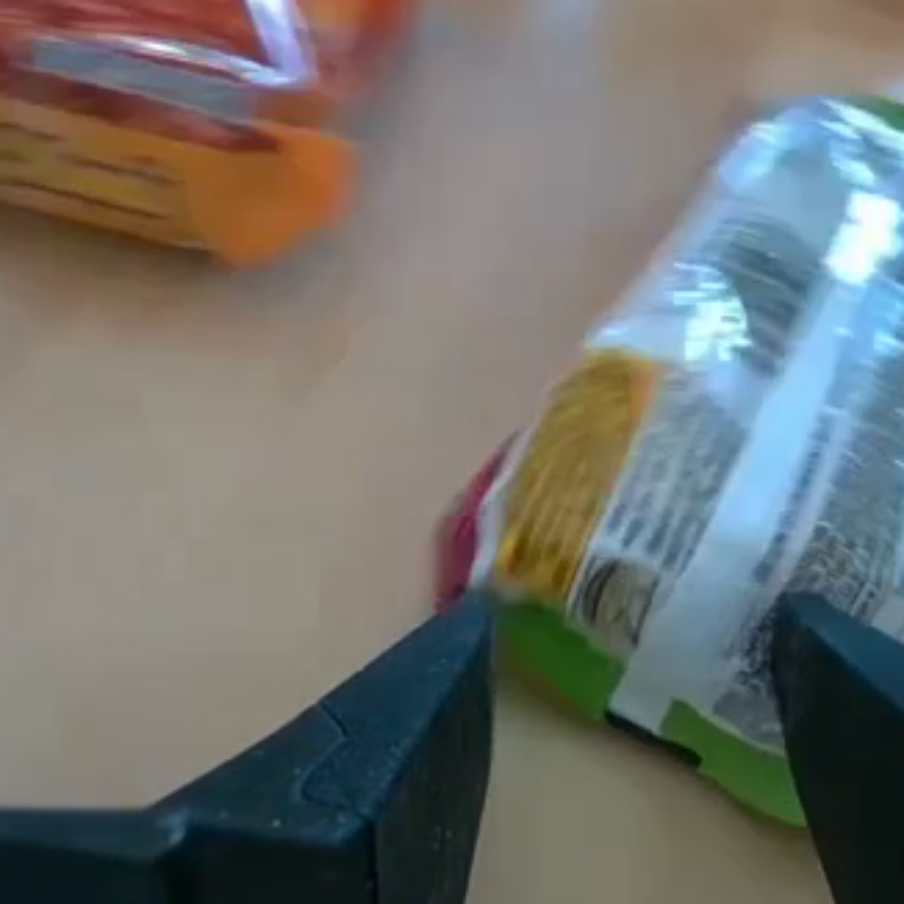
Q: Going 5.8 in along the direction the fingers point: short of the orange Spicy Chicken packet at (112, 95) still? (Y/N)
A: N
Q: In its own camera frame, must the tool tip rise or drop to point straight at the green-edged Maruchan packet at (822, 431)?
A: up
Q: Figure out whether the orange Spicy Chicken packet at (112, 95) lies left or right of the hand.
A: left
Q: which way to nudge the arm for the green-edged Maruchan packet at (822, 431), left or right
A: right
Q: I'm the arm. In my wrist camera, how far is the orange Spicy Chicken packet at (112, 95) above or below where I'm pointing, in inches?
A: up: 2.5 in
